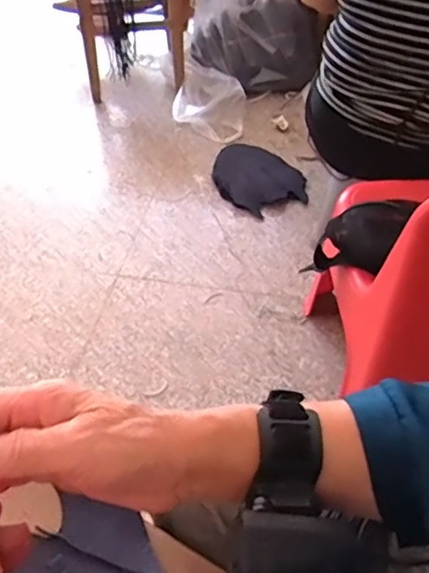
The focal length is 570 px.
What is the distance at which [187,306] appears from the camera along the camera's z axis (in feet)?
3.981

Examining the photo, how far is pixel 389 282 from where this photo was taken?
706 mm

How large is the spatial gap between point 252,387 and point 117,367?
0.261m

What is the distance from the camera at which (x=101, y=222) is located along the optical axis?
4.590 feet

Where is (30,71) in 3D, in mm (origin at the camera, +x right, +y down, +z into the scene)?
(-694, -807, 2075)

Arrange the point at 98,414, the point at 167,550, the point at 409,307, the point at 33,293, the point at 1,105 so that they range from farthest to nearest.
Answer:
the point at 1,105 > the point at 33,293 > the point at 409,307 > the point at 167,550 > the point at 98,414

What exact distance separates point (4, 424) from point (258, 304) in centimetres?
91.5

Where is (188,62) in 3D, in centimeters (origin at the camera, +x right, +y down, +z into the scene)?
(-8.6, -74.1, 181.2)

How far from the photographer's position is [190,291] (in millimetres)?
1243

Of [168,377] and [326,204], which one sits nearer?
[168,377]

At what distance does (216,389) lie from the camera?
1.073m

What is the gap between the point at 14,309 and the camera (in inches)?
47.66

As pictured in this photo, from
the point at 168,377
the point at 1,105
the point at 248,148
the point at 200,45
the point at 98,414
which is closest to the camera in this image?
the point at 98,414

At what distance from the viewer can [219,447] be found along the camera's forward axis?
1.023 feet

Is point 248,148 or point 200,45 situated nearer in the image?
point 248,148

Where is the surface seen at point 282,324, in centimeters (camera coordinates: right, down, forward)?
(14.0, 7.6, 117.3)

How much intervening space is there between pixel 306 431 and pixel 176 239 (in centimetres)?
105.9

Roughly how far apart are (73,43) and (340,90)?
4.639ft

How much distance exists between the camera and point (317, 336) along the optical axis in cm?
115.1

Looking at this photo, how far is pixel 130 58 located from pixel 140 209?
59.5 cm

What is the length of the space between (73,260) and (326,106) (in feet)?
2.170

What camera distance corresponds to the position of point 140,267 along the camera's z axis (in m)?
1.290
